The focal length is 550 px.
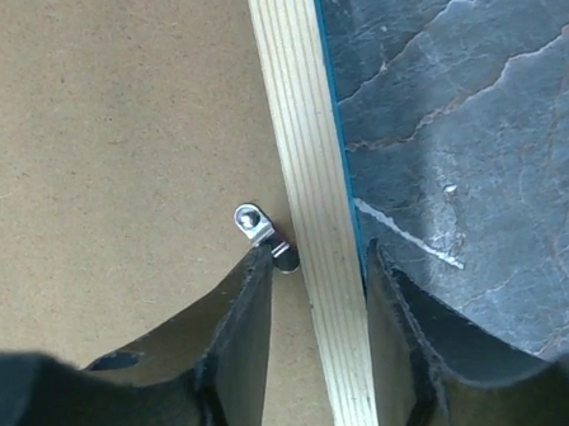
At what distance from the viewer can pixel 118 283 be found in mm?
166

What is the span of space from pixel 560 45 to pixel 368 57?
2.00 inches

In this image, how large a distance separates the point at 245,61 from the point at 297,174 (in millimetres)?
33

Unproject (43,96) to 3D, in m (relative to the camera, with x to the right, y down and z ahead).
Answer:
(-0.066, -0.032, 0.154)

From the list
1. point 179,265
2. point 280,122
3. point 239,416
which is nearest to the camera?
point 239,416

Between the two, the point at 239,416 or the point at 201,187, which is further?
the point at 201,187

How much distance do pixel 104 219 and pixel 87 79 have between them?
0.130ft

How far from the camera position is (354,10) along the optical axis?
0.470ft

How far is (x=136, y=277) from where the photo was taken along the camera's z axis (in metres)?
0.166

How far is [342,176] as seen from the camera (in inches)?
5.62

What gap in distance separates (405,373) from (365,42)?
0.333 ft

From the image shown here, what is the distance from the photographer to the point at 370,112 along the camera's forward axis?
150 millimetres

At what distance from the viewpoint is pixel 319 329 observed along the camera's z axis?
0.507ft

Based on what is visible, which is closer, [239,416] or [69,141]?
[239,416]

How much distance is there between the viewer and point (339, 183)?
0.143 m

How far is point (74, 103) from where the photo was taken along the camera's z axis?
0.505 ft

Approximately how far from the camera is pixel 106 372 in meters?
0.069

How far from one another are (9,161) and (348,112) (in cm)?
9.6

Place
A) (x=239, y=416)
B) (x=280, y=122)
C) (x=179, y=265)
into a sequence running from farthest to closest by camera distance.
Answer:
(x=179, y=265) → (x=280, y=122) → (x=239, y=416)

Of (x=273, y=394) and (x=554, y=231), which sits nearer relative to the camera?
(x=554, y=231)

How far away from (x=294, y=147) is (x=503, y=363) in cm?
8.6

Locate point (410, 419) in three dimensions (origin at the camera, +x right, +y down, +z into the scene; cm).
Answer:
(1.5, 2.4, 6.4)

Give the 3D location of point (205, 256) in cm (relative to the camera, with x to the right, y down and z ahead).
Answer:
(-2.3, 1.3, 16.2)
